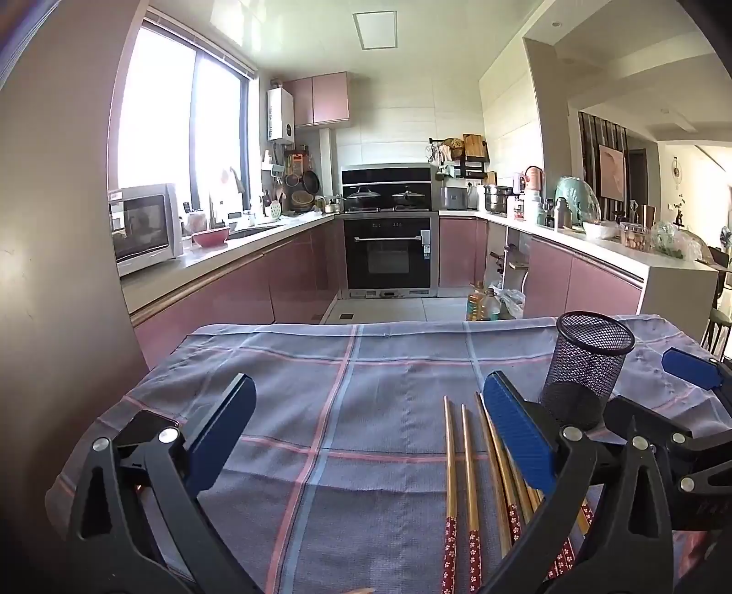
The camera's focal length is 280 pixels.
Query: What's the distance to the oven at x=389, y=251 from the camera position in cm?
Result: 241.3
Query: Give an estimate of the distance between the oven at x=389, y=251 and the holder at x=586, y=366. I need it in cm.
Result: 227.3
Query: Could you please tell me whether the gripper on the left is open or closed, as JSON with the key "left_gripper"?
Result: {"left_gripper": "open"}
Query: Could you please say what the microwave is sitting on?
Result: The white kitchen counter
Query: How far is the spot at pixel x=485, y=139 from me, looking through this camera in cm?
Result: 243.5
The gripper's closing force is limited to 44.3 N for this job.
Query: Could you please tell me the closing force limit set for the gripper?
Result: The gripper's closing force is limited to 44.3 N.
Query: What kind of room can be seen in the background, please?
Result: A kitchen
